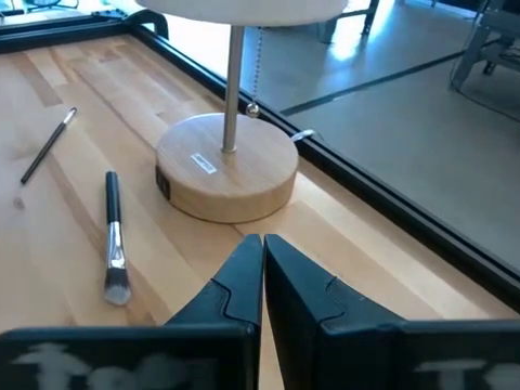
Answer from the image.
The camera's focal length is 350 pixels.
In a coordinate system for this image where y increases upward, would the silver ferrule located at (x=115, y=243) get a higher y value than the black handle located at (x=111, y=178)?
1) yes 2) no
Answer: 2
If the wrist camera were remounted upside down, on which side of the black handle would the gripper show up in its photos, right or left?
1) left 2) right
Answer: 1
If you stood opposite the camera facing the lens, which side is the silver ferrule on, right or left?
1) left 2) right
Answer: 2
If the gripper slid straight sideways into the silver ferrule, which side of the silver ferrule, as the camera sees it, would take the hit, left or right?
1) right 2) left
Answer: 1
